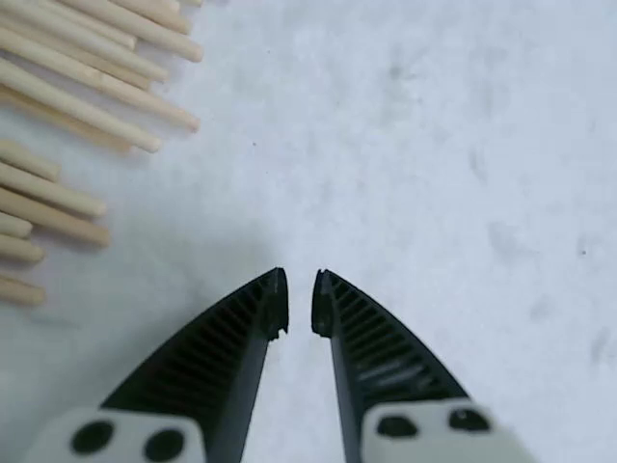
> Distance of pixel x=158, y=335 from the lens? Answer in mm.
148 mm.
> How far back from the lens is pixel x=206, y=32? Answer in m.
0.161 m.
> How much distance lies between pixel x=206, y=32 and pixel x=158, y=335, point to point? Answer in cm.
11.0 cm.
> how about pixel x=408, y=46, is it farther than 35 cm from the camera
No.
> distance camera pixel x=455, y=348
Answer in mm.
190 mm.
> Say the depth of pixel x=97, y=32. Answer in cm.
13.5 cm.
